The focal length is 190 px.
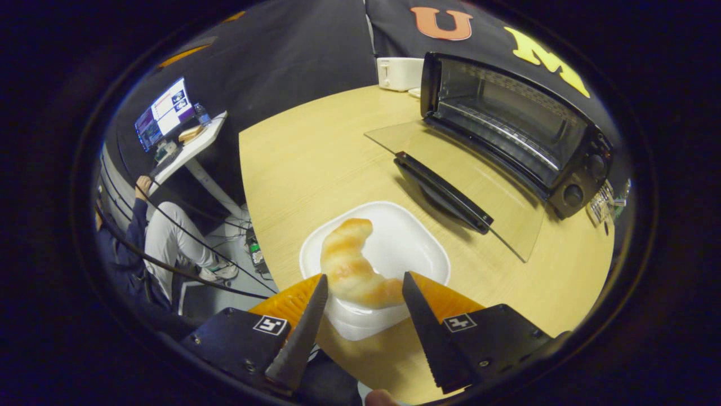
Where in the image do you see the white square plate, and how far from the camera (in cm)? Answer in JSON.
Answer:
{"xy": [417, 248], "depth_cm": 18.7}

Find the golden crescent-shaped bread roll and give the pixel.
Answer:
(352, 268)

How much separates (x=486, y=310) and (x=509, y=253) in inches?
6.03

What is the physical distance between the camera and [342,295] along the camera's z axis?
5.59 inches

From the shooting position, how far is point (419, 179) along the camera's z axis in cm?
21.0

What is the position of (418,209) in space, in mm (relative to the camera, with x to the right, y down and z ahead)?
(72, 2, 222)

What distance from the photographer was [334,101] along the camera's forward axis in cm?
50.2

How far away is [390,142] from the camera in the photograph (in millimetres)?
318

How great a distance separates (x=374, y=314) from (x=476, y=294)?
0.370ft

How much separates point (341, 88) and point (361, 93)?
0.285m

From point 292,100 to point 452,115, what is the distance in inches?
27.40

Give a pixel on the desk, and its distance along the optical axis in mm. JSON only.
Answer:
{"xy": [293, 158], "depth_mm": 325}

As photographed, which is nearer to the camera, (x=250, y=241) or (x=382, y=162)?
(x=382, y=162)

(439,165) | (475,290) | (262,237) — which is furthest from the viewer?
(439,165)

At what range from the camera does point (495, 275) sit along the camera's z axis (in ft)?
0.494

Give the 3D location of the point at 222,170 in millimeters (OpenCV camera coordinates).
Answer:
(-679, -209, 665)

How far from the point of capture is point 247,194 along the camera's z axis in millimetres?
278

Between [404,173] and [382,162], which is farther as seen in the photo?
[382,162]

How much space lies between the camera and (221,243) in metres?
0.881

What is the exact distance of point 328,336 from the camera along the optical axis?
13.4 centimetres
